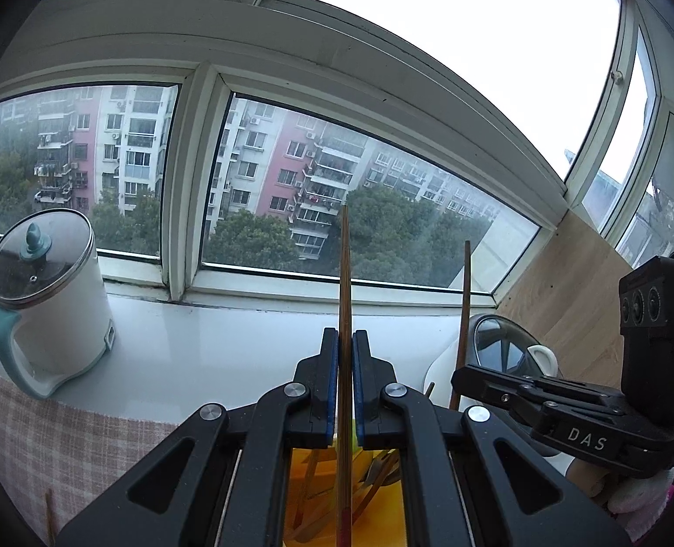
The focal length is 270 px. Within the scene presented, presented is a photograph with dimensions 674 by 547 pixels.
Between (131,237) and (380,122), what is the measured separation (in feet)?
1.37

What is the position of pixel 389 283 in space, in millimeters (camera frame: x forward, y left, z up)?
(598, -118, -22)

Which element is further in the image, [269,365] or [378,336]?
[378,336]

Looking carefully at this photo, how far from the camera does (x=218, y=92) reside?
0.750 feet

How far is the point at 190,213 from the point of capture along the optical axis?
1.040ft

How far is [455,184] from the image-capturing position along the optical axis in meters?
0.46

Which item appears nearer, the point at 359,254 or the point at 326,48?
the point at 326,48

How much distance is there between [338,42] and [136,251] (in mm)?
429

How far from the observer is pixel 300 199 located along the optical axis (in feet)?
1.32

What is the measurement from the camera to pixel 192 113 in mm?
221

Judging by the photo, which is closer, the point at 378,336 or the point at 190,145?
the point at 190,145

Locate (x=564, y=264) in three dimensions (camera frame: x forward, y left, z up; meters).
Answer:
(0.541, -0.618, 0.023)

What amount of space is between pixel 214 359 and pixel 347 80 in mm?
387

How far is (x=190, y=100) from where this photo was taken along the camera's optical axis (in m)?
0.21

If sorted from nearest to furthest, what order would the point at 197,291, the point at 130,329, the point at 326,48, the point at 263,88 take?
the point at 326,48, the point at 263,88, the point at 130,329, the point at 197,291

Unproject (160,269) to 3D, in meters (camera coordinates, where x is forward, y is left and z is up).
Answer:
(0.379, 0.293, 0.006)

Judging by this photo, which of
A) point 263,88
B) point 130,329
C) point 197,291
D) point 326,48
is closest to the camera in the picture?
point 326,48

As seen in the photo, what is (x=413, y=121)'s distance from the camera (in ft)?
0.96

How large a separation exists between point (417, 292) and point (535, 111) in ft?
1.73

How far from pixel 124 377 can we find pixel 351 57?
0.46 m

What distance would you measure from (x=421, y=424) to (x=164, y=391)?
327 mm

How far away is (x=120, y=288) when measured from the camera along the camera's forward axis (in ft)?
1.09

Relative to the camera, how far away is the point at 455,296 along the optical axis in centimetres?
69.3
